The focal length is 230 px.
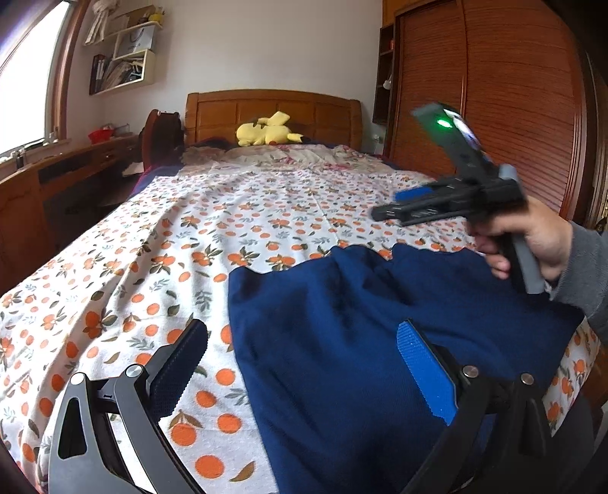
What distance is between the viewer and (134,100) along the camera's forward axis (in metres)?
1.27

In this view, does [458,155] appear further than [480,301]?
No

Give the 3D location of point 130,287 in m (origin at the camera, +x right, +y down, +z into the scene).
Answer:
(-0.254, 0.046, 0.273)

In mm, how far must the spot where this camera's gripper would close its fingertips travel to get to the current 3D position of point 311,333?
112

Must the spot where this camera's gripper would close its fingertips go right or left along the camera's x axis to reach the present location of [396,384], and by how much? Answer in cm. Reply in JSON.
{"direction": "right", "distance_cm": 8.4}

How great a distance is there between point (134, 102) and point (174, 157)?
3.182 ft

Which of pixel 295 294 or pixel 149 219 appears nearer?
pixel 295 294

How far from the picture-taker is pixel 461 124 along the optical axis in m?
0.15

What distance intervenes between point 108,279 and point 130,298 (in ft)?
0.19

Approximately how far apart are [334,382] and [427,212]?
6.70 inches

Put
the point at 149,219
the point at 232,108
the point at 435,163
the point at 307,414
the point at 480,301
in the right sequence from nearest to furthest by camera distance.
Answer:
the point at 307,414 < the point at 480,301 < the point at 149,219 < the point at 435,163 < the point at 232,108

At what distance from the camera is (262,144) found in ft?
4.96

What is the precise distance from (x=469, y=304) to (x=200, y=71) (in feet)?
7.19

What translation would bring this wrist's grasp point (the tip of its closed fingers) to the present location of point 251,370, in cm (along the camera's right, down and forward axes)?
(-4.2, 6.1, 4.5)

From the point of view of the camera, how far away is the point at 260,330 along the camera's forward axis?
0.718 feet

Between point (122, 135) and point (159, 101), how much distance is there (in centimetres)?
41.9

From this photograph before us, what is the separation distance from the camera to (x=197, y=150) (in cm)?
133.5

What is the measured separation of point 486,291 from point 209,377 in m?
0.40

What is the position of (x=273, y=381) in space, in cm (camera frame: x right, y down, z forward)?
(-2.4, 10.2, 16.9)

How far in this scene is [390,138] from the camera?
1.58 m

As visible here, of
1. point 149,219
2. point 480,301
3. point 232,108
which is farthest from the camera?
point 232,108

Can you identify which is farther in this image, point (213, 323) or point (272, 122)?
point (272, 122)

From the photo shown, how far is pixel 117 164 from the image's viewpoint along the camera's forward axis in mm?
1139

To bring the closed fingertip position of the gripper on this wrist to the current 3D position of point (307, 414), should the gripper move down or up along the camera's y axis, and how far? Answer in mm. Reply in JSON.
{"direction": "down", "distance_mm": 82}

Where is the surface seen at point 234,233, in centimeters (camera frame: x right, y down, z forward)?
(-13.7, -4.4, 45.4)

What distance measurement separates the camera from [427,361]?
0.08 meters

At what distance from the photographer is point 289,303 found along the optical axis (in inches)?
10.37
